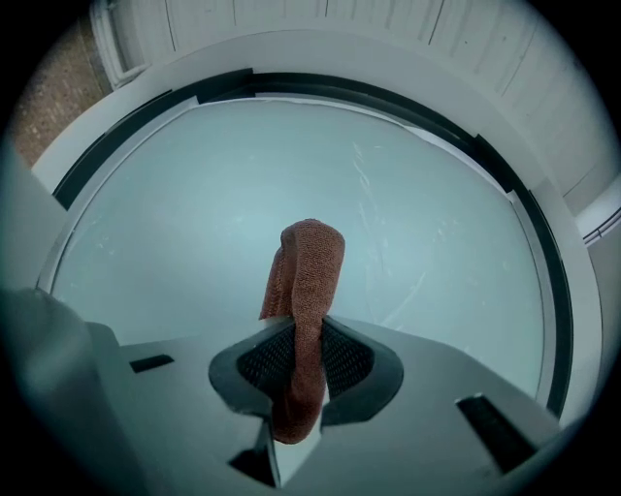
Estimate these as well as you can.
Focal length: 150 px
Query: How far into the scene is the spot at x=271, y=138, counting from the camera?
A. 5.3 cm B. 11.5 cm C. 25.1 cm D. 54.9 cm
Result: C
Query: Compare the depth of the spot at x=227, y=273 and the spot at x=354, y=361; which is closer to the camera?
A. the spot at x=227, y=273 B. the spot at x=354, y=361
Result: B
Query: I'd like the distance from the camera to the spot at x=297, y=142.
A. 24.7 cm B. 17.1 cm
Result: A
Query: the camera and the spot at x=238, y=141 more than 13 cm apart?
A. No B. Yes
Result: B
